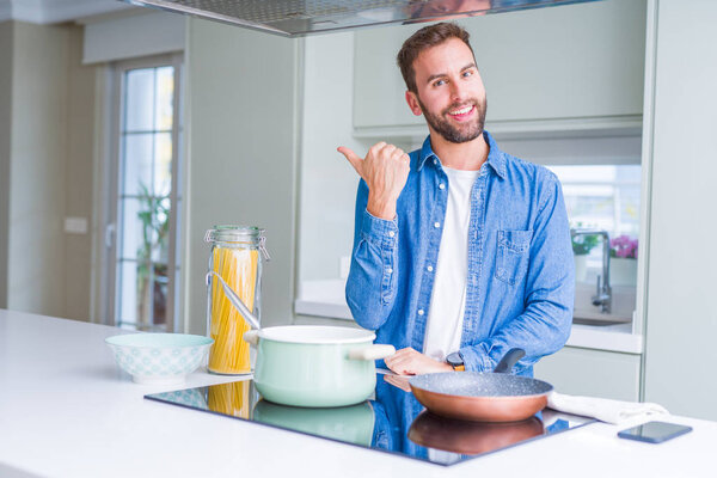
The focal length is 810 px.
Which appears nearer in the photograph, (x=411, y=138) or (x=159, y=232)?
(x=411, y=138)

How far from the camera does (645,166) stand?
2.51 metres

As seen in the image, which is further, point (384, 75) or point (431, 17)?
point (384, 75)

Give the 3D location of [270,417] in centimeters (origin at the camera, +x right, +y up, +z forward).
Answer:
(-12, -25, 111)

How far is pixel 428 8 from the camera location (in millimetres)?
1563

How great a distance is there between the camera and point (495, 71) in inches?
119

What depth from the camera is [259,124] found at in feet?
11.1

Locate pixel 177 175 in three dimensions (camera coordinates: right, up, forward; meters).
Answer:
(-1.06, 0.37, 4.73)

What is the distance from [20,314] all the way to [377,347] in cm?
154

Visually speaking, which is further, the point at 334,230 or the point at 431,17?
the point at 334,230

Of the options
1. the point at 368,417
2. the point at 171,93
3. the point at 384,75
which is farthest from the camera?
the point at 171,93

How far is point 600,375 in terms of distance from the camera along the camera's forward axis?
2.54 m

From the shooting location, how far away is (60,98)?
5.29m

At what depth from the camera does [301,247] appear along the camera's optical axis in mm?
3248

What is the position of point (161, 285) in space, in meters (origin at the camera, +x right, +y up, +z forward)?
(-1.20, -0.28, 4.95)

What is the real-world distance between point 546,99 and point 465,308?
1.45 meters

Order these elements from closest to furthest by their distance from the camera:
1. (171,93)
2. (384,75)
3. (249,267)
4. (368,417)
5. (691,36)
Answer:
(368,417) → (249,267) → (691,36) → (384,75) → (171,93)

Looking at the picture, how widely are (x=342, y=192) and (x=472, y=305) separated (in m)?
1.84

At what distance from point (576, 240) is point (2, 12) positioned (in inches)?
149

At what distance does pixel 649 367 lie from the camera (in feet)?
8.11

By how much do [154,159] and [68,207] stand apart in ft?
2.61

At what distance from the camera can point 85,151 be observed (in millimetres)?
5219

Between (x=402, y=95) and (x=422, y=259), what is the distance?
165 cm
